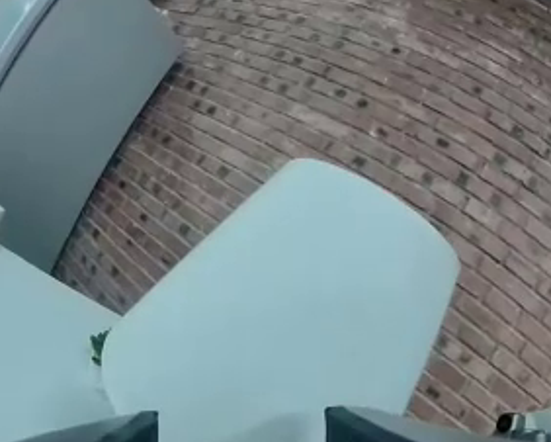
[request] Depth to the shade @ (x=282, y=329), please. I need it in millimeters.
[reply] About 131 mm.
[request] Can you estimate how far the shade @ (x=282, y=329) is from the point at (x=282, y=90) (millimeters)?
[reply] About 1017 mm.
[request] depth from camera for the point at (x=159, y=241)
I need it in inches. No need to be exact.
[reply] About 39 in.
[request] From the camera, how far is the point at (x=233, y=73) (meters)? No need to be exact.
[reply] About 1.09 m.
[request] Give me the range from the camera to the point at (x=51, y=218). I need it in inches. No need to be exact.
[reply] About 37 in.
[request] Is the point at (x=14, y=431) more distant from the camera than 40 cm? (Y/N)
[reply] N.
